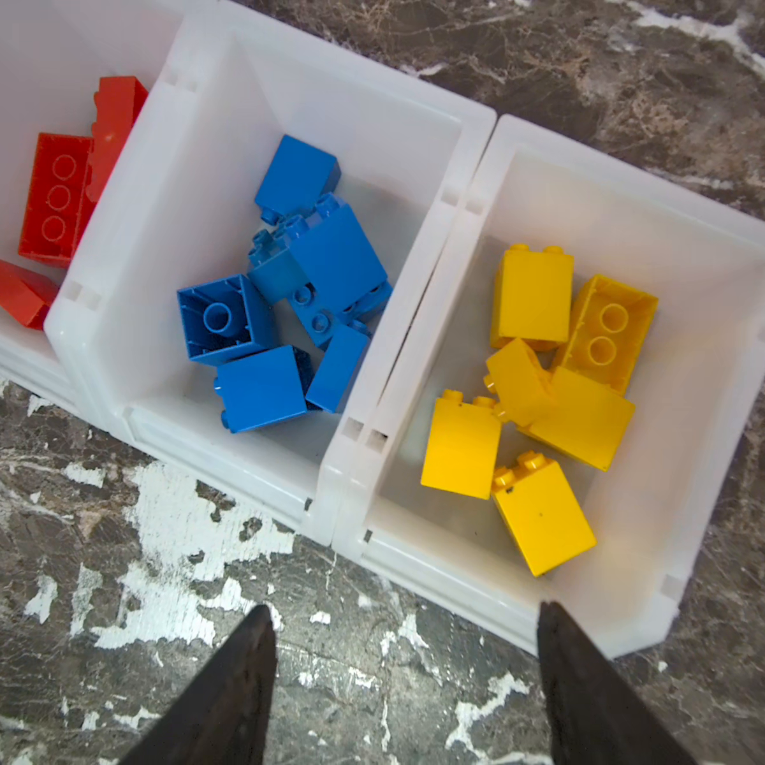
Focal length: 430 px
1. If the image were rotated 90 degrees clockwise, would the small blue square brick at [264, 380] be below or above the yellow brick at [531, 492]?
above
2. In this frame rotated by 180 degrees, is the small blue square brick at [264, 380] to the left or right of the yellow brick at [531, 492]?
right
